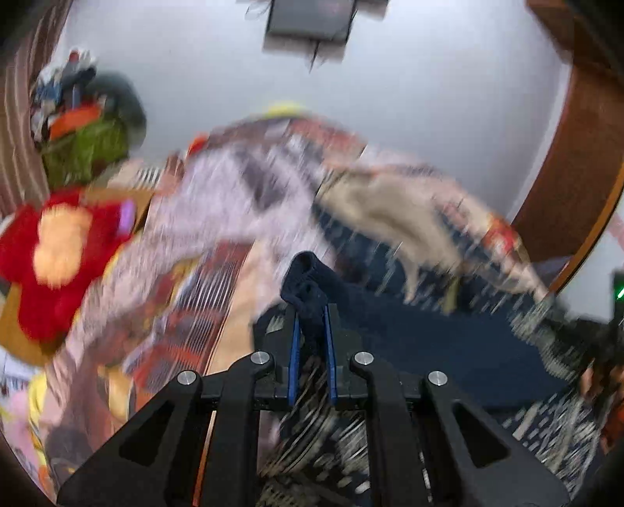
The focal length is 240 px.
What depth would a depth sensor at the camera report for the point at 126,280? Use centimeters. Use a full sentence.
The point at 126,280 sits 23.9 cm from the camera.
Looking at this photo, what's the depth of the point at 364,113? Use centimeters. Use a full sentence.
The depth of the point at 364,113 is 119.9 cm.
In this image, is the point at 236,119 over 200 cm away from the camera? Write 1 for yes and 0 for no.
0
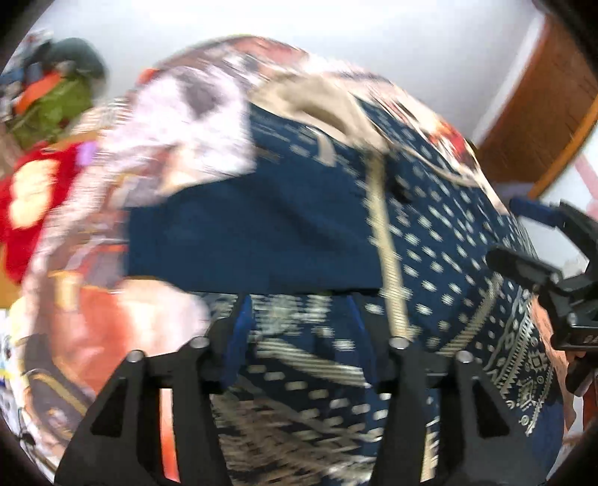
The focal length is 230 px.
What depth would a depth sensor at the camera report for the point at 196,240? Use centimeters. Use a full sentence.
The point at 196,240 sits 23.6 cm from the camera.
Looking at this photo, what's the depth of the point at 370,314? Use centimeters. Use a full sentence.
The depth of the point at 370,314 is 9.5 cm.
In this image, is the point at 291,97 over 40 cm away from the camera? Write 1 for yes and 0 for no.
0
